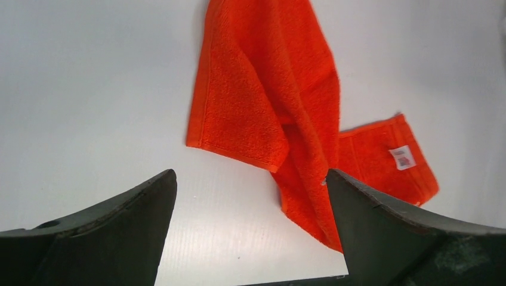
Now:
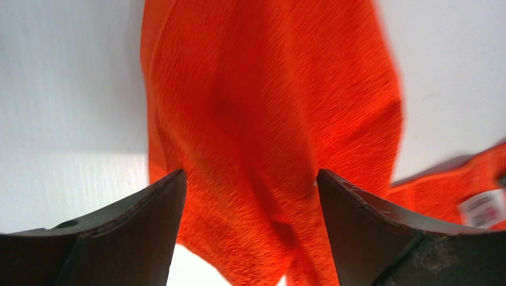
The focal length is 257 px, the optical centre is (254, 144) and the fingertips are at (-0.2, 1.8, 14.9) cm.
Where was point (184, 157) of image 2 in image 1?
[224, 72]
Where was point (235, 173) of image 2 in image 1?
[258, 85]
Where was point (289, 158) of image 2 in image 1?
[288, 85]
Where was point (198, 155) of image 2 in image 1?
[234, 68]
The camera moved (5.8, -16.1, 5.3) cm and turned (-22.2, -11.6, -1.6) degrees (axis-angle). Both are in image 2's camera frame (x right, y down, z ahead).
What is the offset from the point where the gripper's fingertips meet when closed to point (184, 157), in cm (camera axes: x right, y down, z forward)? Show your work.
In image 1: (224, 72)
Lens distortion: small
With the camera's turn undone = (224, 72) rotated by (22.2, 11.6, 1.6) degrees = (280, -56)
Disparity in y = -56 - 157 = -213 px
Pixels from centre = -56 - 144 = -200 px
Depth = (focal length * move down - pixels from centre * move ahead) / disparity = (257 * (-16.1) - (-200) * 5.3) / (-213) = (-4137.7 - (-1060)) / (-213) = -3077.7 / (-213) = 14.4 cm
Right of the camera = (x - centre x) * depth / focal length = (184 - 254) * 14.4 / 257 = -3.9 cm
Down from the camera = (y - centre y) * depth / focal length = (157 - 144) * 14.4 / 257 = 0.7 cm
Offset = (right, down, depth) - fingertips = (-3.9, 0.7, 14.4) - (-0.2, 1.8, 14.9) = (-3.7, -1.1, -0.5) cm
Between the fingers? maybe
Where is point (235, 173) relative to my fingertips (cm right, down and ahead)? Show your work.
In image 1: (258, 85)
Lens distortion: small
With the camera's turn undone = (258, 85) rotated by (22.2, 11.6, 1.6) degrees = (321, -40)
Disparity in y = -40 - 173 = -213 px
Pixels from centre = -40 - 144 = -184 px
Depth = (focal length * move down - pixels from centre * move ahead) / disparity = (257 * (-16.1) - (-184) * 5.3) / (-213) = (-4137.7 - (-975.2)) / (-213) = -3162.5 / (-213) = 14.8 cm
Right of the camera = (x - centre x) * depth / focal length = (235 - 254) * 14.8 / 257 = -1.1 cm
Down from the camera = (y - centre y) * depth / focal length = (173 - 144) * 14.8 / 257 = 1.7 cm
Offset = (right, down, depth) - fingertips = (-1.1, 1.7, 14.8) - (-0.2, 1.8, 14.9) = (-0.9, -0.1, -0.1) cm
Between the fingers? yes
